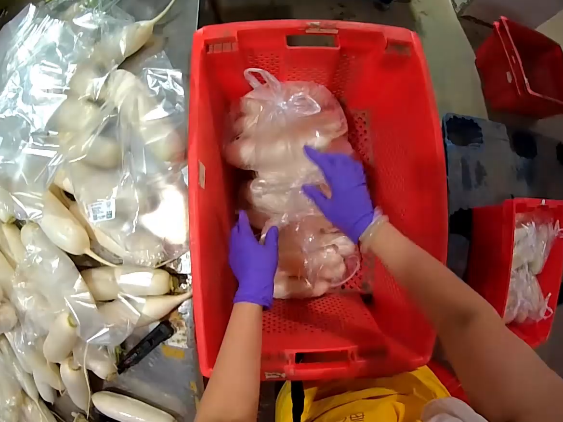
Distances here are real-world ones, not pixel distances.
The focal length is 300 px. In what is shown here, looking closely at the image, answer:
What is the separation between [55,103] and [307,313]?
66.5 centimetres

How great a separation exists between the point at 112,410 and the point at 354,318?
0.563 meters

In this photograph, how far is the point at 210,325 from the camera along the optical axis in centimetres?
48.0

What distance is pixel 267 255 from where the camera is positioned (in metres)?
0.486

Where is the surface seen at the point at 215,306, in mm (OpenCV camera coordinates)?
(-116, 173, 503)

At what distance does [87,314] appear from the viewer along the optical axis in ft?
1.143

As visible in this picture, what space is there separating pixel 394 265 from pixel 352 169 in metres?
0.168

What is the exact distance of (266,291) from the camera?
1.484 ft

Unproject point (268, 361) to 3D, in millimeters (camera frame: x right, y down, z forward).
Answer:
(-15, 259, 463)

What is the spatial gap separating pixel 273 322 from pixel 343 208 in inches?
11.41

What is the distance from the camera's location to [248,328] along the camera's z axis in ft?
1.334

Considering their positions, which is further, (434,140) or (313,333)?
(313,333)

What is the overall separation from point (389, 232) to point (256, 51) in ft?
1.381

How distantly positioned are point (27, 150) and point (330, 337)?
662 millimetres

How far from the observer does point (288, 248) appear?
0.633m

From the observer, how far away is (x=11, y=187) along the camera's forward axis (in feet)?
1.282

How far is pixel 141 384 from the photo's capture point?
1.607 feet

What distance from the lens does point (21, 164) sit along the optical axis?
0.367 m

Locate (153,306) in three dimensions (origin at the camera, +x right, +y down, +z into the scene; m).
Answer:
(-0.204, 0.155, 0.429)
